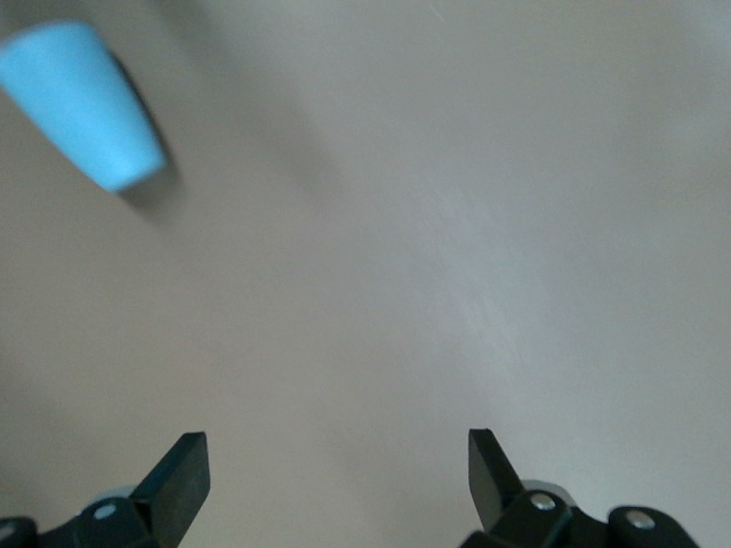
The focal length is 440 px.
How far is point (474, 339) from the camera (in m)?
0.44
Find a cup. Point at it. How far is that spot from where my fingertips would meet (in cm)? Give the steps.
Where the fingertips would meet: pixel (339, 436), depth ~ 16.4 cm
Cup: pixel (81, 104), depth ~ 31.7 cm
Ahead = object depth - fingertip depth = 31.7 - 16.4 = 15.3 cm
Right of the fingertips ~ -19.7 cm
Down from the fingertips ~ -18.4 cm
Straight-line distance = sqrt(ahead**2 + right**2 + down**2) = sqrt(15.3**2 + (-19.7)**2 + (-18.4)**2) = 31.0 cm
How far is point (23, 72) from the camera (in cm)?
30.2
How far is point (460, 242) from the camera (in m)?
0.41
